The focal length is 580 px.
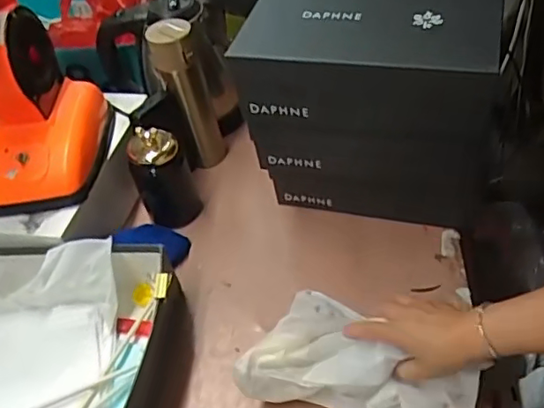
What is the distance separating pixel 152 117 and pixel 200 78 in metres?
0.093

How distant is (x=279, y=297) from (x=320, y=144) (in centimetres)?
22.6

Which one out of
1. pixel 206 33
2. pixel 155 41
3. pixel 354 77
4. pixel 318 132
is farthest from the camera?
pixel 206 33

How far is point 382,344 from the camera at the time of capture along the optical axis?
0.607m

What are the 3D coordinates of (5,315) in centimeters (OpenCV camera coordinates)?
(-31.7, 13.4, 73.3)

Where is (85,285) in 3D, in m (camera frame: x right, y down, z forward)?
(-0.228, 0.101, 0.742)

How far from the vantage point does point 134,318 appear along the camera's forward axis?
0.778 metres

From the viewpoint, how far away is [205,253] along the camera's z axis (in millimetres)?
835

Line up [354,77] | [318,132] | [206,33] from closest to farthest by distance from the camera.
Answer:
1. [354,77]
2. [318,132]
3. [206,33]

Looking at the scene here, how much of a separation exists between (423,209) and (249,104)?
0.964 ft

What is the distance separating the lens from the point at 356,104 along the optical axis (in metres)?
0.647

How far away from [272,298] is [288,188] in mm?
159

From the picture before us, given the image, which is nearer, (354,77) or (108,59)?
(354,77)

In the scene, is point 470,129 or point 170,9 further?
point 170,9

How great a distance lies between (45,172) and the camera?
0.765 metres

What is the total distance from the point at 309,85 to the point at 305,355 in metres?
0.299

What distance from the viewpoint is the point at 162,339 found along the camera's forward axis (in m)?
0.728

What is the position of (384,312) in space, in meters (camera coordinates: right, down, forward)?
(0.126, 0.119, 0.629)

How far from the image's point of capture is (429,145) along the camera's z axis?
0.667m

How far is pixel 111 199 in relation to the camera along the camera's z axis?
0.864 meters

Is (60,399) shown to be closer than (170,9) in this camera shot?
Yes

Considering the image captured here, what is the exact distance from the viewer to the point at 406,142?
0.669 metres

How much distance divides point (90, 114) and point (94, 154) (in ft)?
0.234
